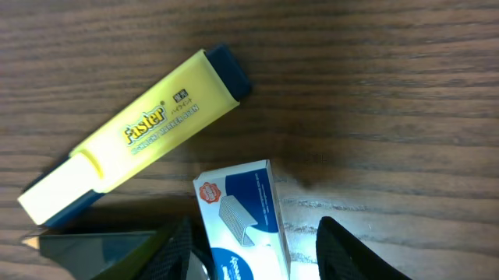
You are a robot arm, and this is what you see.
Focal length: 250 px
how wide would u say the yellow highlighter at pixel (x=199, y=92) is Approx. 2.4 cm.
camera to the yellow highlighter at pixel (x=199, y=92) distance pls Approx. 9.6 cm.
